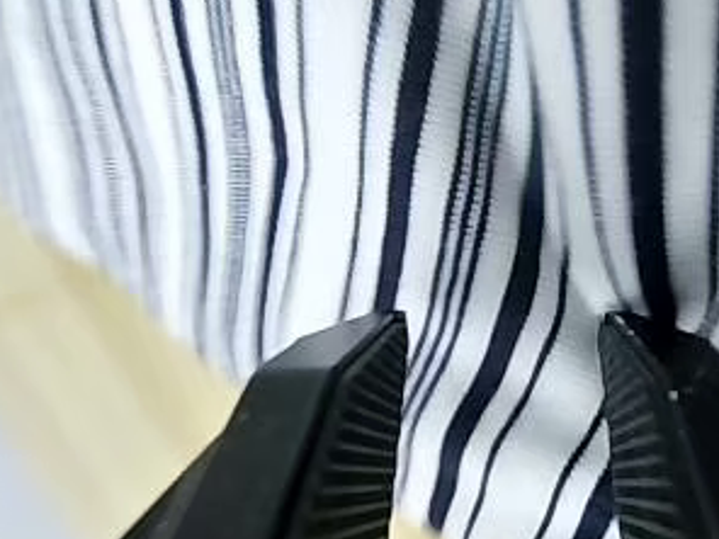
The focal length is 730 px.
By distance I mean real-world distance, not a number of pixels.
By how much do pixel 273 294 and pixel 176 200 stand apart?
34 millimetres

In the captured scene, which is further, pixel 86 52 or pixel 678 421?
pixel 86 52

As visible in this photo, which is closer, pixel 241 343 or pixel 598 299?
pixel 598 299

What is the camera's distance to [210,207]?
170 millimetres

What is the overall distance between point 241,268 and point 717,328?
0.113 metres

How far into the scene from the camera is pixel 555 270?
10.0 centimetres

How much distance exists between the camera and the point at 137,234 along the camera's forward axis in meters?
0.204

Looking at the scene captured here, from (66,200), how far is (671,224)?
0.611ft

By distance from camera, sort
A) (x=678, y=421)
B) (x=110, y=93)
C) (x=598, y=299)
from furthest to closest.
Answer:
(x=110, y=93) > (x=598, y=299) > (x=678, y=421)

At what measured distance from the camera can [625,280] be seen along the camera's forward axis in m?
0.089

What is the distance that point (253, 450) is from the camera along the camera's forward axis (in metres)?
0.068

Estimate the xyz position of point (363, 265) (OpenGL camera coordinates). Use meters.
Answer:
(0.001, 0.001, -0.134)

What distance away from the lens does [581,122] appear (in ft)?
0.277

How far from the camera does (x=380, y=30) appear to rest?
0.111 meters

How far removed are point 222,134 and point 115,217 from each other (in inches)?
2.65

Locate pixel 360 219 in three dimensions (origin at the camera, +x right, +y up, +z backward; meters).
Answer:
(0.000, 0.009, -0.130)

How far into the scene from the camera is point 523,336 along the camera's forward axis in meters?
0.110

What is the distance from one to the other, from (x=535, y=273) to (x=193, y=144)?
0.087 metres

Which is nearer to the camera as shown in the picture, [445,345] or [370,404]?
[370,404]

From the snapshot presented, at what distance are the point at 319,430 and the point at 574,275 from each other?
0.045m

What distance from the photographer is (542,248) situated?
0.100 meters

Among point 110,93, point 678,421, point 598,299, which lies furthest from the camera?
point 110,93

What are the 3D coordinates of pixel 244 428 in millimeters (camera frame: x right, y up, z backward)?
(-10, -15, -71)
